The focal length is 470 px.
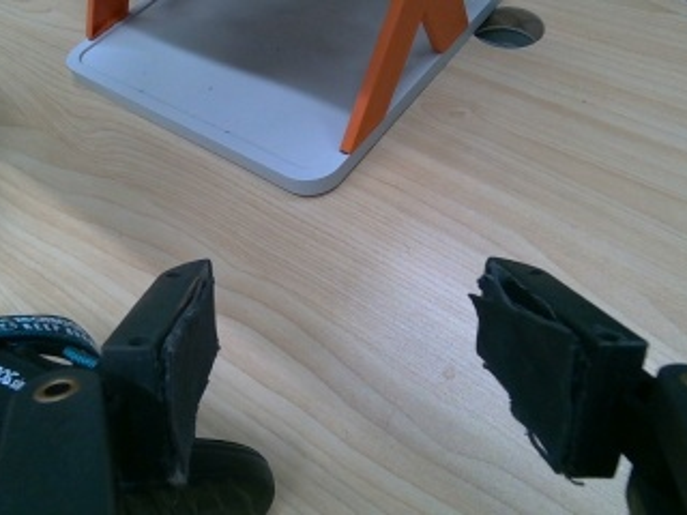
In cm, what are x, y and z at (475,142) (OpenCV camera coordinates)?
(7.8, -6.8, 28.4)

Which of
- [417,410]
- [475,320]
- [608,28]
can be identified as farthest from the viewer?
[608,28]

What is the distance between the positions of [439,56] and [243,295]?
0.201m

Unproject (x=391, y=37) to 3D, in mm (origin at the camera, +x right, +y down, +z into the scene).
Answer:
(24, -110, 235)

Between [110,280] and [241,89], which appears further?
[241,89]

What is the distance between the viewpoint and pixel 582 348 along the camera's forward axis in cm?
7.4

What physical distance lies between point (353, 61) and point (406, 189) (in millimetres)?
108

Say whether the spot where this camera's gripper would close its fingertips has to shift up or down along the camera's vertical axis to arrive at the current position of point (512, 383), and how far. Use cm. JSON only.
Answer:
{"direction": "down", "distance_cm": 1.8}

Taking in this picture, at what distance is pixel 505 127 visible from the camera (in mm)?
289

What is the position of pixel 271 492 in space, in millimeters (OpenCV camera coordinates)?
(-26, 84, 165)

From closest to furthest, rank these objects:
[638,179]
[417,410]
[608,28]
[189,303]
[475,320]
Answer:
[189,303], [417,410], [475,320], [638,179], [608,28]

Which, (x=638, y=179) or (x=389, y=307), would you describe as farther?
(x=638, y=179)

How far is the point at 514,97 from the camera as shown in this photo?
0.303 metres

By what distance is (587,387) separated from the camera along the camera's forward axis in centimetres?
7.3

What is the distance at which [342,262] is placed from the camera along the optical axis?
24.3cm

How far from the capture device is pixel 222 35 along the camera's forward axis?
13.31 inches

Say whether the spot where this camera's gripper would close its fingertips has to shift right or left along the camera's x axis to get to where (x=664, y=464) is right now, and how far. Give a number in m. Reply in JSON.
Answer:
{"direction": "right", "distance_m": 0.043}

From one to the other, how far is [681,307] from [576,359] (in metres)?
0.192

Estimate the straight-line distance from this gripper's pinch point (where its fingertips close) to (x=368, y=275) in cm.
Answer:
12.7

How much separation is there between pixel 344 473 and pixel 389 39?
20.4 centimetres

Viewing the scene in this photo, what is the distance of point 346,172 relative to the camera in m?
0.269

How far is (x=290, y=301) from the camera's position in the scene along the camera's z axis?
0.763 feet

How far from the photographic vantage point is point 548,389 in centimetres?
8.2

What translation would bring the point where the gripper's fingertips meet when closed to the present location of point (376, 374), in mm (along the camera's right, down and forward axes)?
(14, 46, 100)

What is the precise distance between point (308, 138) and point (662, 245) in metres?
0.193

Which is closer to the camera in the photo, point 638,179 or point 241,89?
point 638,179

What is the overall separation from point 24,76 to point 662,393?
428 millimetres
